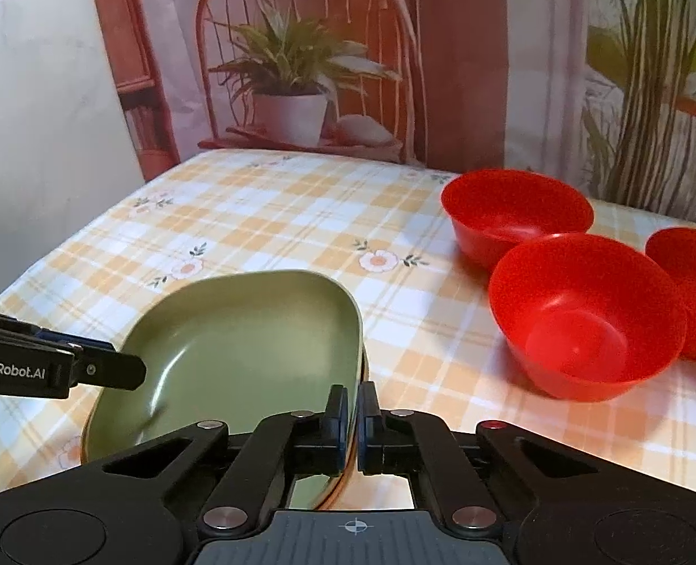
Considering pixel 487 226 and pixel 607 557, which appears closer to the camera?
pixel 607 557

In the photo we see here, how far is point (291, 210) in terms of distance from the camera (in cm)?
42.7

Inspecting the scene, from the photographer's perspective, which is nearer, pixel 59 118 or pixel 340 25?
pixel 340 25

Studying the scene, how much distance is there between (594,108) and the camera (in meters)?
0.406

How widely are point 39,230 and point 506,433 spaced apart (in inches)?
46.43

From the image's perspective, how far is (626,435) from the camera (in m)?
0.190

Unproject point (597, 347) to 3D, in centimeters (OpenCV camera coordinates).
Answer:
(15.8, 4.0, 23.3)

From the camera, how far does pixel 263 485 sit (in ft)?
0.212

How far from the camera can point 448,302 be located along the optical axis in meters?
0.296

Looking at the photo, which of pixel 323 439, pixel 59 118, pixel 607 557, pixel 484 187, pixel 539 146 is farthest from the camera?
pixel 59 118

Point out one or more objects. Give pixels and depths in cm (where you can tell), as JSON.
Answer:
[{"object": "green plates", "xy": [246, 341], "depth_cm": 21.3}, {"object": "white wall", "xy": [3, 125]}]

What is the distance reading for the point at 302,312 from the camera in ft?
0.702

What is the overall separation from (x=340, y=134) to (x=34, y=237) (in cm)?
85.0

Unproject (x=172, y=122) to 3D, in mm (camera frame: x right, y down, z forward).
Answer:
(-370, -339, 798)

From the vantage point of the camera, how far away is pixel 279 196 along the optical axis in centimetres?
46.0

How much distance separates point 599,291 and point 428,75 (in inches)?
14.86

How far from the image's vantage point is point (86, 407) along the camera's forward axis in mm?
255

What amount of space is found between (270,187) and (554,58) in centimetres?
36.7
